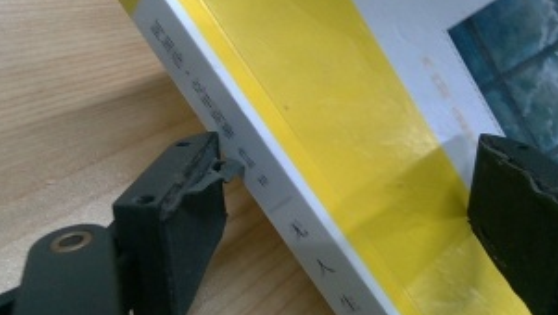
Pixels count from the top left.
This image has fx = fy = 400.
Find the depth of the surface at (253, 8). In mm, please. Approx. 103 mm
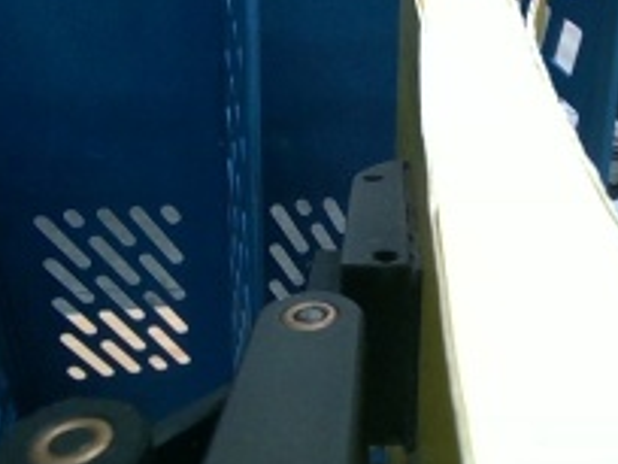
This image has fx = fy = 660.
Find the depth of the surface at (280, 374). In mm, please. Approx. 72 mm
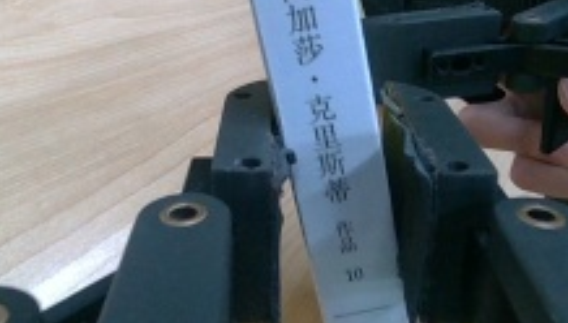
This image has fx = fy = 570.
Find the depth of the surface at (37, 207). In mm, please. Approx. 232 mm
